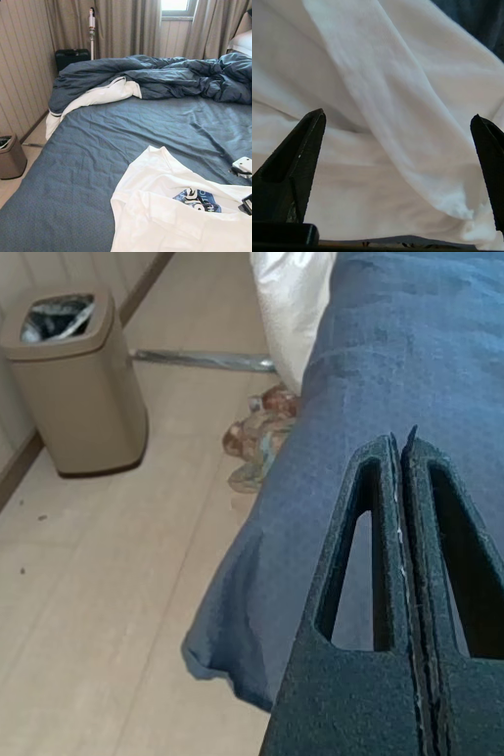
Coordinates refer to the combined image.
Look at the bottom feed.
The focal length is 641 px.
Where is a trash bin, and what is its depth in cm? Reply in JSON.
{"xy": [76, 379], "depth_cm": 100.8}
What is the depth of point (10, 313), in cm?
104.0
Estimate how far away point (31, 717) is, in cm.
83.5
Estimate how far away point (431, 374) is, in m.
0.420
